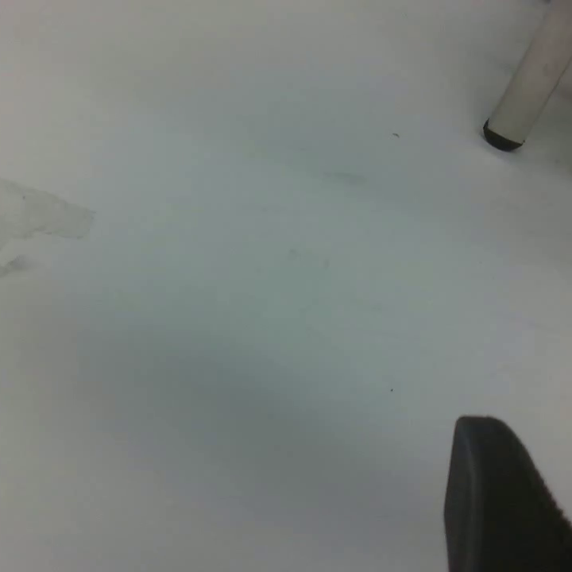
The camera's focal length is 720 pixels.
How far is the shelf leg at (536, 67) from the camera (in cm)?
36.0
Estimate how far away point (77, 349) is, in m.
0.238
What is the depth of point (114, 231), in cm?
27.6
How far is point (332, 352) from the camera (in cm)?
26.7
